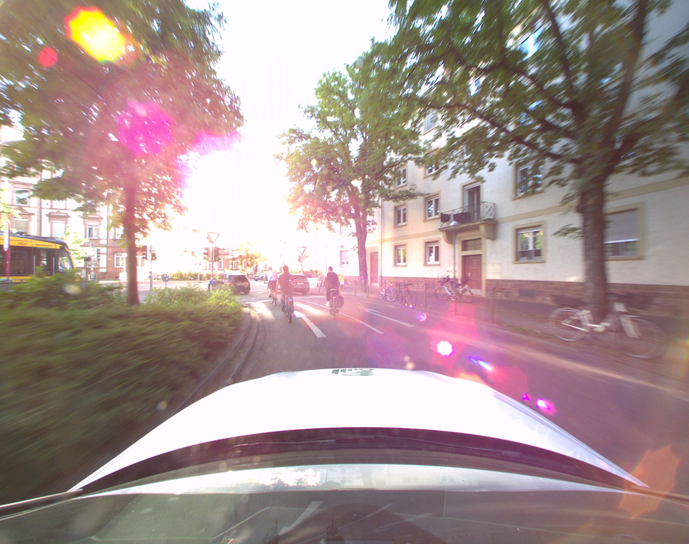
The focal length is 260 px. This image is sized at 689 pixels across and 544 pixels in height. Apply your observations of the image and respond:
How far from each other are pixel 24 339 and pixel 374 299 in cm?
1241

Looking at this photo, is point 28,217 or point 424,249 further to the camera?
point 28,217

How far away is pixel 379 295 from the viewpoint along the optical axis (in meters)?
14.6

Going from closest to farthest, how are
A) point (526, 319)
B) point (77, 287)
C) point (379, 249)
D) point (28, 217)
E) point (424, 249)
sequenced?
1. point (77, 287)
2. point (526, 319)
3. point (424, 249)
4. point (379, 249)
5. point (28, 217)

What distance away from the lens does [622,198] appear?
28.3 ft

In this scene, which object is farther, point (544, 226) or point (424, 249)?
point (424, 249)

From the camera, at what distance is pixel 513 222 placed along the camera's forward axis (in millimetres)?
12403

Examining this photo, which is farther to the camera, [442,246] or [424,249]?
[424,249]

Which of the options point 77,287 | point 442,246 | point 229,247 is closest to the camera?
point 77,287

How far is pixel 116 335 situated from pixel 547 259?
13.7 metres

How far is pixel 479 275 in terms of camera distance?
47.3ft

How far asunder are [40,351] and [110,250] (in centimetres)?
4237

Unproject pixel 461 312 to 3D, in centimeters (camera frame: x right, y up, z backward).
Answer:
(396, -148, -912)

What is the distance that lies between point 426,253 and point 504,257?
5.61 m

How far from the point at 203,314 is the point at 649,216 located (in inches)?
494

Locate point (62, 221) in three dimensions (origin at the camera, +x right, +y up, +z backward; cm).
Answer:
(-3651, 620, -3284)

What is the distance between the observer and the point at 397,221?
20388 mm

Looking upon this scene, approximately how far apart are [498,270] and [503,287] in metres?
0.87

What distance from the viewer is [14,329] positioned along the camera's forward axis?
3266mm

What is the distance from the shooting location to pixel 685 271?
725cm

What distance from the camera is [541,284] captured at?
438 inches

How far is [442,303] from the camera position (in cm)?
1157

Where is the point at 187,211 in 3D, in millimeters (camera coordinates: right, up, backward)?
(-5338, 1912, -8494)
